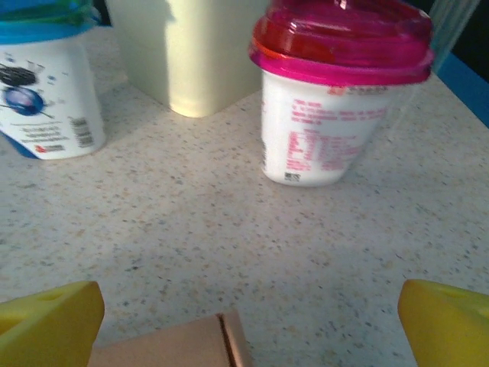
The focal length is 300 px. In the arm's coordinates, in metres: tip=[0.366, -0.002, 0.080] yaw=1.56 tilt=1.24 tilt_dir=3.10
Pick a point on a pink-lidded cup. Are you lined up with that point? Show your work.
Pink-lidded cup: at (336, 100)
Going straight down, the gripper lands at: (243, 329)
Gap right in the image ≈ 0.046 m
Gap up in the image ≈ 0.104 m
Image right, in the arm's axes = (cos(yaw), sin(yaw)) = (cos(1.56), sin(1.56)) = (0.011, 1.000)
Image up, in the arm's axes = (-sin(yaw), cos(yaw)) = (-1.000, 0.011)
Move = gap right × image right + gap up × image up = 0.046 × (0.011, 1.000) + 0.104 × (-1.000, 0.011) = (-0.103, 0.047) m
Goal = tip + move = (0.366, -0.002) + (-0.103, 0.047) = (0.263, 0.045) m
Length of the move = √((-0.103)² + 0.047²) = 0.113 m
Lined up (within 0.02 m)? 0.113 ≥ 0.02, so no
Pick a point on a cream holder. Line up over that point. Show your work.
Cream holder: at (200, 53)
Going straight down, the gripper lands at: (243, 329)
Gap right in the image ≈ -0.036 m
Gap up in the image ≈ 0.196 m
Image right, in the arm's axes = (cos(yaw), sin(yaw)) = (cos(1.56), sin(1.56)) = (0.011, 1.000)
Image up, in the arm's axes = (-sin(yaw), cos(yaw)) = (-1.000, 0.011)
Move = gap right × image right + gap up × image up = -0.036 × (0.011, 1.000) + 0.196 × (-1.000, 0.011) = (-0.196, -0.034) m
Goal = tip + move = (0.366, -0.002) + (-0.196, -0.034) = (0.170, -0.036) m
Length of the move = √((-0.196)² + (-0.034)²) = 0.199 m
Lined up to begin with (within 0.02 m)? 0.199 ≥ 0.02, so no
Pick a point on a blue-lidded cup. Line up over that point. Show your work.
Blue-lidded cup: at (48, 85)
Going straight down, the gripper lands at: (243, 329)
Gap right in the image ≈ -0.119 m
Gap up in the image ≈ 0.126 m
Image right, in the arm's axes = (cos(yaw), sin(yaw)) = (cos(1.56), sin(1.56)) = (0.011, 1.000)
Image up, in the arm's axes = (-sin(yaw), cos(yaw)) = (-1.000, 0.011)
Move = gap right × image right + gap up × image up = -0.119 × (0.011, 1.000) + 0.126 × (-1.000, 0.011) = (-0.127, -0.118) m
Goal = tip + move = (0.366, -0.002) + (-0.127, -0.118) = (0.239, -0.120) m
Length of the move = √((-0.127)² + (-0.118)²) = 0.173 m
Lined up to begin with (within 0.02 m)? 0.173 ≥ 0.02, so no
